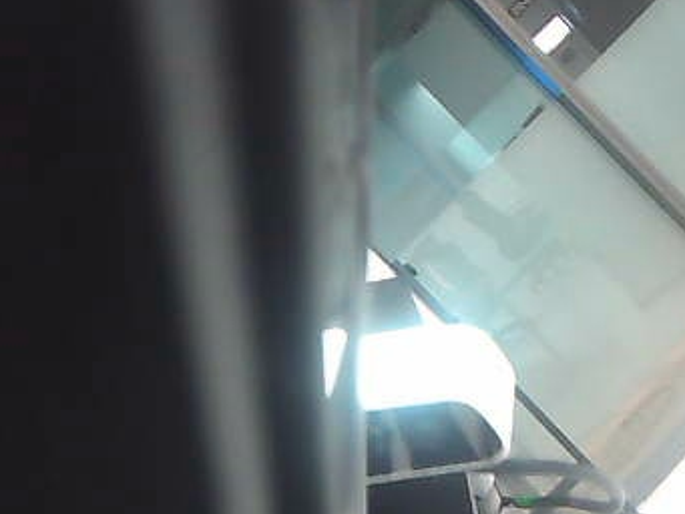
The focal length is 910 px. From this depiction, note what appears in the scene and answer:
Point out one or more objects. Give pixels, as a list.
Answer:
- phone [101,332]

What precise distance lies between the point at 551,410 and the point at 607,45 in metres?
1.290

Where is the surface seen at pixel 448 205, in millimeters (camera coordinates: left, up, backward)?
(-363, 174, -3117)

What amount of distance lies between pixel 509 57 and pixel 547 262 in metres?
0.724

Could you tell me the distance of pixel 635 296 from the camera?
307.8 cm

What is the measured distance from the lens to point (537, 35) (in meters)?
3.215

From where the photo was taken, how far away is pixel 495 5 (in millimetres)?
3200

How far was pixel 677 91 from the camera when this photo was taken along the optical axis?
10.471 ft

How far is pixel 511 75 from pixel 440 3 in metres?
0.349

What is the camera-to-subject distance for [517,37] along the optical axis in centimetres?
319.8

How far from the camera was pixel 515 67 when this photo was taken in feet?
10.484

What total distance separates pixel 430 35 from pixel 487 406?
10.228ft

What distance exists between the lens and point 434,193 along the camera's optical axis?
311.8 cm

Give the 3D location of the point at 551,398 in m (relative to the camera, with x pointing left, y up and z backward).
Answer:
(-0.703, -0.476, -3.016)

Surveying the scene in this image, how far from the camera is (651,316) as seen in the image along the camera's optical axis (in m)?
3.065
